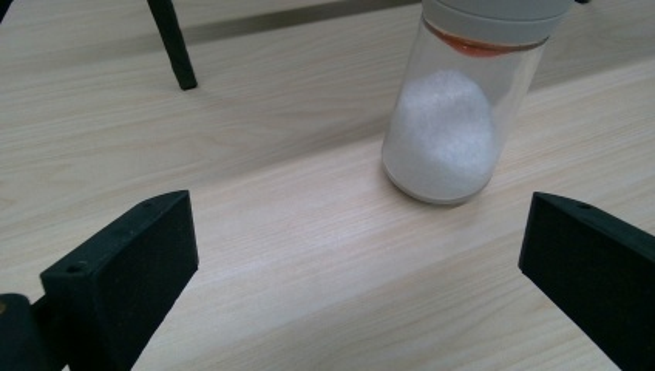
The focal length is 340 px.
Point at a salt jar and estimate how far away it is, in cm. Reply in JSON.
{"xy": [481, 37], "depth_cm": 15.4}
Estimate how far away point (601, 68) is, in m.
0.33
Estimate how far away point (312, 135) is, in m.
0.27
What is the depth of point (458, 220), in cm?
21.9
